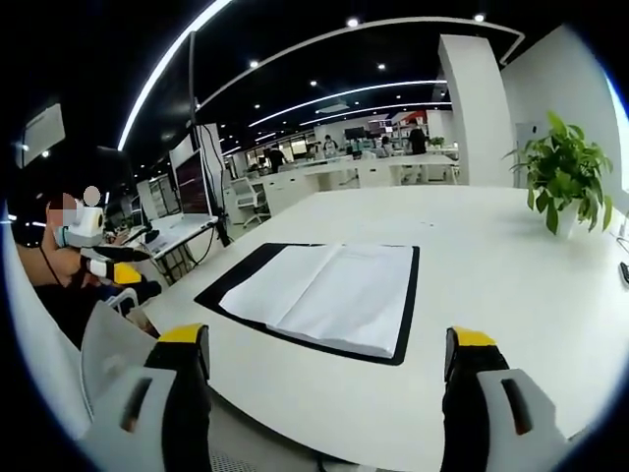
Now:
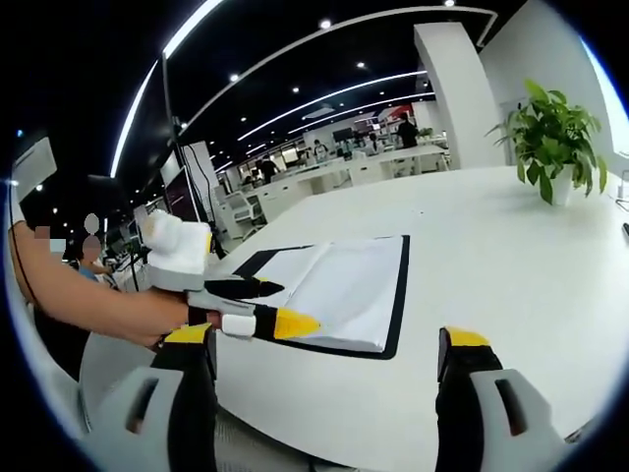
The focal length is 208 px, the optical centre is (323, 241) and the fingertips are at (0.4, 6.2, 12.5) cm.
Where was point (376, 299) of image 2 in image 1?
[386, 307]
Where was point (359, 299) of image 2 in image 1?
[370, 305]
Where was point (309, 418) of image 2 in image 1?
[317, 416]
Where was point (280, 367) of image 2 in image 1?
[288, 365]
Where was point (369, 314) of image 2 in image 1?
[379, 321]
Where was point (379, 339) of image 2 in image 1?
[389, 346]
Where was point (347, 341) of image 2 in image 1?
[358, 345]
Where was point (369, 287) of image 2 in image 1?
[379, 294]
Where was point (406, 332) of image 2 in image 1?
[414, 342]
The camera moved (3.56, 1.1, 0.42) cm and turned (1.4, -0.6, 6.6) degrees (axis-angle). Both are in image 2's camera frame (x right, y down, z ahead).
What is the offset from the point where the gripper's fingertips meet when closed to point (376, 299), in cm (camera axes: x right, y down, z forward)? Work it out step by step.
In image 1: (386, 307)
Lens distortion: too large to triangulate
Depth ≈ 29.5 cm
Right of the camera ≈ 7.9 cm
Down from the camera ≈ 8.8 cm
From the fingertips = (right, down, depth) - fingertips = (7.9, 8.8, 29.5) - (0.4, 6.2, 12.5) = (7.5, 2.6, 17.0) cm
Between the fingers? no
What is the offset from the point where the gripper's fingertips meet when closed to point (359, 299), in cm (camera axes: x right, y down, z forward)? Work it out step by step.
In image 1: (370, 305)
Lens distortion: too large to triangulate
Depth ≈ 31.0 cm
Right of the camera ≈ 5.6 cm
Down from the camera ≈ 9.0 cm
From the fingertips = (right, down, depth) - fingertips = (5.6, 9.0, 31.0) - (0.4, 6.2, 12.5) = (5.2, 2.8, 18.5) cm
Between the fingers? no
